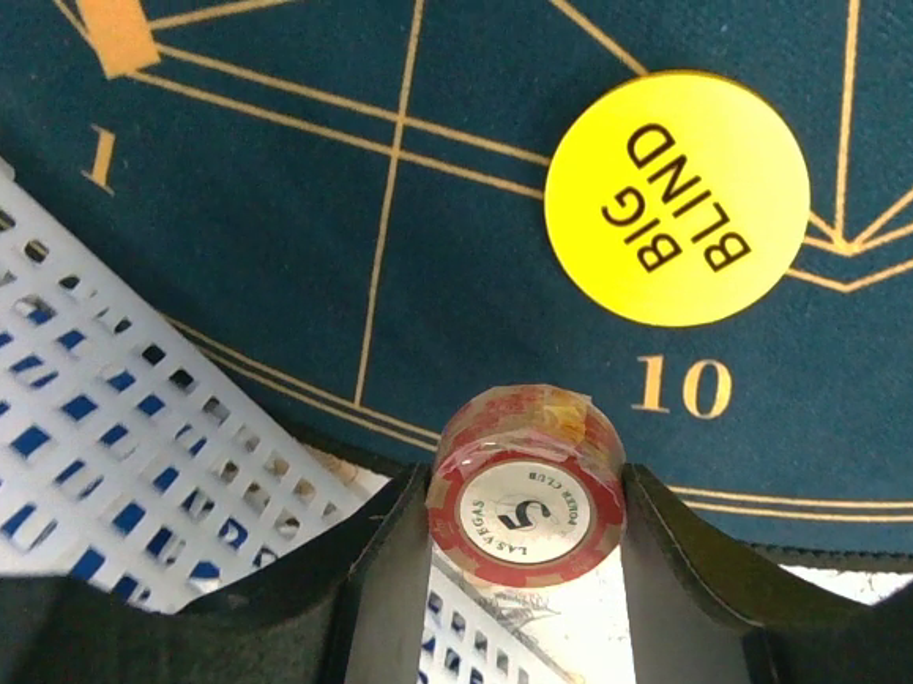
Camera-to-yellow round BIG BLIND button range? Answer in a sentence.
The camera is 12.8 centimetres from the yellow round BIG BLIND button.
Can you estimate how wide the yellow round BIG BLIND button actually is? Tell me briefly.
Close to 4.9 centimetres.
